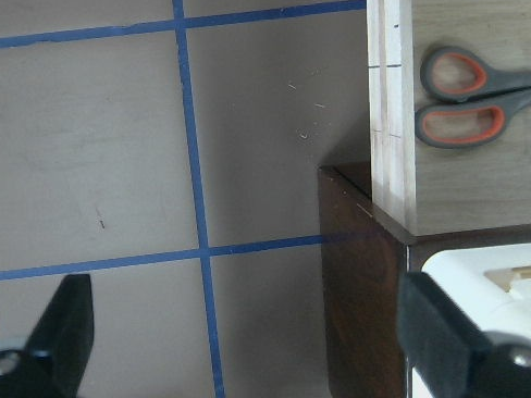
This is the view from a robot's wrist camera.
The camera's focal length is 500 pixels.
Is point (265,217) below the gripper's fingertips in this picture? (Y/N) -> N.
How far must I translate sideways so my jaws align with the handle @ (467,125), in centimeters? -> Right: 19.4 centimeters.
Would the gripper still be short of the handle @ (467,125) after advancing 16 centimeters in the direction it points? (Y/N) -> Y.
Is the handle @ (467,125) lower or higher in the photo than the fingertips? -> Higher.
